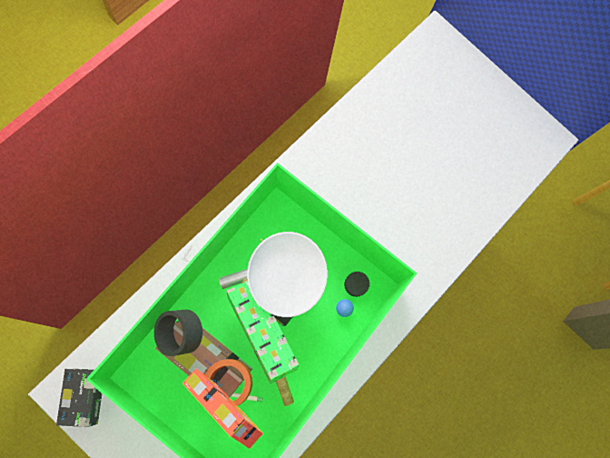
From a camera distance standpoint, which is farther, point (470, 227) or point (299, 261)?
point (470, 227)

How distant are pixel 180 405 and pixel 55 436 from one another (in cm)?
110.1

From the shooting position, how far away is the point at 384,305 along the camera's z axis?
4.657 ft

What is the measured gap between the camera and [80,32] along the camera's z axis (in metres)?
2.61

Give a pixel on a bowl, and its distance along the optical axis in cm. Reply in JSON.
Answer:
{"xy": [287, 273], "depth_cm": 135.4}

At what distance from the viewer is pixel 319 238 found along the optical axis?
4.944 ft

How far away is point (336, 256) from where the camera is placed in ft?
4.92

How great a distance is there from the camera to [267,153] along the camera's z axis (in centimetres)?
254.5

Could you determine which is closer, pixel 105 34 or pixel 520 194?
pixel 520 194

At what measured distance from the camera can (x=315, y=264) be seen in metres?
1.36

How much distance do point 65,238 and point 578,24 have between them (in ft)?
4.71

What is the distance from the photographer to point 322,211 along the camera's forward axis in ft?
4.67

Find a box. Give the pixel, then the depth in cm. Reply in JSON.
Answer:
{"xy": [262, 333], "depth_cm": 129.5}

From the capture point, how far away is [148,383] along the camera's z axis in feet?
4.60

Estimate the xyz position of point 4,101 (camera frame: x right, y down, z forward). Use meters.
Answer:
(-1.204, -0.513, 2.515)

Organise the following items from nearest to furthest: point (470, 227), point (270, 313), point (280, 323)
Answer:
point (270, 313) → point (280, 323) → point (470, 227)

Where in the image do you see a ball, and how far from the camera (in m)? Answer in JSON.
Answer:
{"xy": [345, 308], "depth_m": 1.429}

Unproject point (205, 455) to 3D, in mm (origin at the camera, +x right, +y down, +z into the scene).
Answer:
(-222, 508, 1375)

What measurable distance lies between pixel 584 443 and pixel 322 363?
59.63 inches

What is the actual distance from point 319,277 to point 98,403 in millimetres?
560
